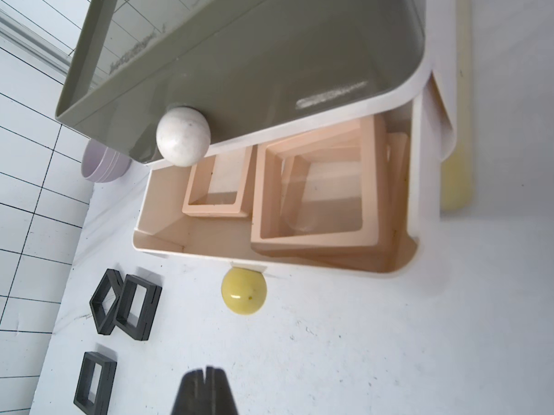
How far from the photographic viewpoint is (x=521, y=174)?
23.8 cm

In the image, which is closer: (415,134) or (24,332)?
(415,134)

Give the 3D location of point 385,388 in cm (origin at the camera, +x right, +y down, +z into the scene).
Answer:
(7.2, 11.8, 23.6)

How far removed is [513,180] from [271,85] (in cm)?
18.6

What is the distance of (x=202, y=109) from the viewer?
15.2cm

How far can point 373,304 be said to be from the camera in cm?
25.7

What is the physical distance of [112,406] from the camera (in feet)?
1.241

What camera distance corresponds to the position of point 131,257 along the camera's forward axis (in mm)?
458

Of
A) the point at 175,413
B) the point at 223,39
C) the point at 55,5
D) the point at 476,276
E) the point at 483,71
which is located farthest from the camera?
the point at 55,5

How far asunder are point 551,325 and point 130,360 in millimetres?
412

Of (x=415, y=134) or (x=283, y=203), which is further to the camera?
(x=283, y=203)

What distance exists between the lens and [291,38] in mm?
113

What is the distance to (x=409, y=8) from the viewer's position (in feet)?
0.371

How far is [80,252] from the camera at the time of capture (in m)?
0.569

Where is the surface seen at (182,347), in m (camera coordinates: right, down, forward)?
(-0.112, 0.153, 0.344)

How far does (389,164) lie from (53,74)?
0.711 meters

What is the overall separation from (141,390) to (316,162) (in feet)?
1.129
